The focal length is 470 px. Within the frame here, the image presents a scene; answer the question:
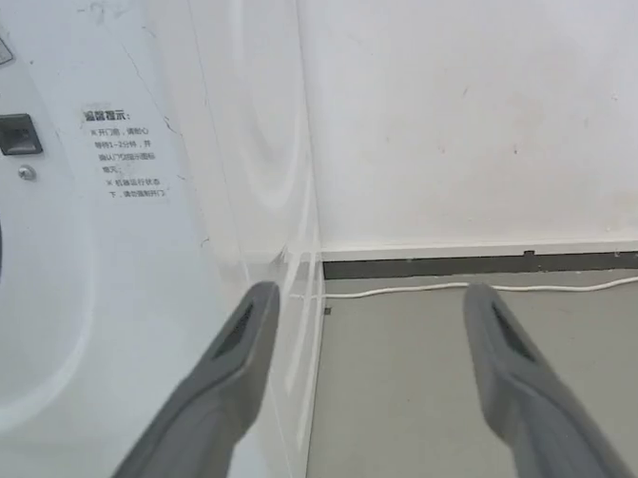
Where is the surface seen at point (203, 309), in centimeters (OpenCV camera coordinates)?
(-7.1, 4.4, 29.3)

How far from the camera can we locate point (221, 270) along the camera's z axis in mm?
290

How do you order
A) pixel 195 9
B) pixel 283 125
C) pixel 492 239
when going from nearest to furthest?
pixel 195 9
pixel 283 125
pixel 492 239

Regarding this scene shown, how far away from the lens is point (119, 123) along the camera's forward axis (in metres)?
0.24

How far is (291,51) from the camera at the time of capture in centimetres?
61.4

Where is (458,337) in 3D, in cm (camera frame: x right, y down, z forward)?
(23.2, 16.5, 75.4)

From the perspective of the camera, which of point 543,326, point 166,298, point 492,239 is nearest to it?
point 166,298

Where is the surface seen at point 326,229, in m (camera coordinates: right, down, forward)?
(0.014, -0.017, 0.875)

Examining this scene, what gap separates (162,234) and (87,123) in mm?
66

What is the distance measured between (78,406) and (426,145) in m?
0.62

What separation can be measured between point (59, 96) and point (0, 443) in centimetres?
31.3

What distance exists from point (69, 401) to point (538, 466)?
14.46 inches

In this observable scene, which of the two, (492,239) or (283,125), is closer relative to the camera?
(283,125)

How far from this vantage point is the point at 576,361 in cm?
68.3

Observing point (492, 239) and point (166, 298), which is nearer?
point (166, 298)

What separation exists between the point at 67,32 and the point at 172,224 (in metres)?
0.10

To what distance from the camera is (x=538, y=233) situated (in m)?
0.83

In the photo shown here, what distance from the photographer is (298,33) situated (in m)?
0.69

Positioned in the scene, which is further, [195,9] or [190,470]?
[195,9]

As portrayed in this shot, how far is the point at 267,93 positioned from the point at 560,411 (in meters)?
0.42

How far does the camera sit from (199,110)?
26.0 centimetres

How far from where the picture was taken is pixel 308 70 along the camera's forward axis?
2.433 ft

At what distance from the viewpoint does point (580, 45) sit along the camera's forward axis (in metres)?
0.68
